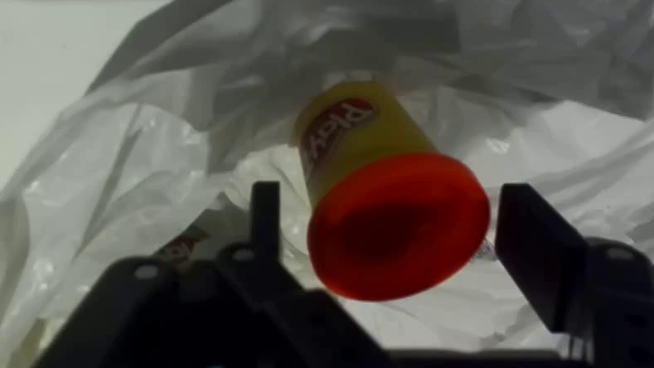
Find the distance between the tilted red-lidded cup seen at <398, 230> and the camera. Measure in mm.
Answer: About 172 mm
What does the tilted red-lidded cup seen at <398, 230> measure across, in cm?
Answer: About 4.6 cm
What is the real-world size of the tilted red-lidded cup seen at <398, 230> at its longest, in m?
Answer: About 0.066 m
